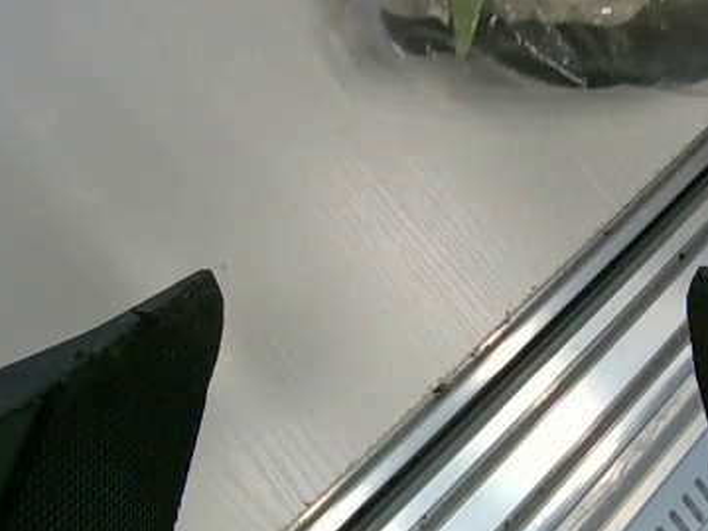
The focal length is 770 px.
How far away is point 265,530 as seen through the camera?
32.8 centimetres

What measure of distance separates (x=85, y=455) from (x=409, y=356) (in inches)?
9.97

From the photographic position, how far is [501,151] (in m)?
0.371

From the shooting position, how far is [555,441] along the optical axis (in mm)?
365

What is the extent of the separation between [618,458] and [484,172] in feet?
0.509

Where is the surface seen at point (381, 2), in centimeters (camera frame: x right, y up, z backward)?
(1.3, 12.4, -35.7)

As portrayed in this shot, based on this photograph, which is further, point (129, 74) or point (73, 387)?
point (129, 74)

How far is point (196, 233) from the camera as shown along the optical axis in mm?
330

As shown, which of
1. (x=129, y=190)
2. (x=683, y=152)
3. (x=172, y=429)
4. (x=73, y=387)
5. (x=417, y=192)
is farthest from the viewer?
(x=683, y=152)

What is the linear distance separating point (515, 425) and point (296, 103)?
0.586 ft

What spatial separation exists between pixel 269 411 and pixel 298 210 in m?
0.085

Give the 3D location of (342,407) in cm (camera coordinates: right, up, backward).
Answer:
(-0.4, -6.0, -34.0)

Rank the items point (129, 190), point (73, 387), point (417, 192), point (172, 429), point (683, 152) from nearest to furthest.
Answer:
point (73, 387) → point (172, 429) → point (129, 190) → point (417, 192) → point (683, 152)

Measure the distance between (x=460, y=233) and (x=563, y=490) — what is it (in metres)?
0.130

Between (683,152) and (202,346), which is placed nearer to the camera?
(202,346)

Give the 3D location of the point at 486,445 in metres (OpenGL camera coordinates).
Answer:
(0.061, -0.082, -0.356)

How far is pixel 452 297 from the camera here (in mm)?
358

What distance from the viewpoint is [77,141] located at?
0.320 m

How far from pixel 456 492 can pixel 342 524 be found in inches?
2.06

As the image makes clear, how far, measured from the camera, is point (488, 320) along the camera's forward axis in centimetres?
36.2

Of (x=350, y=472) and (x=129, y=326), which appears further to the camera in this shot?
(x=350, y=472)

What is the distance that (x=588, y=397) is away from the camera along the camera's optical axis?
0.372 metres

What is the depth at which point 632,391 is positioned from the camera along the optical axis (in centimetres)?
37.9
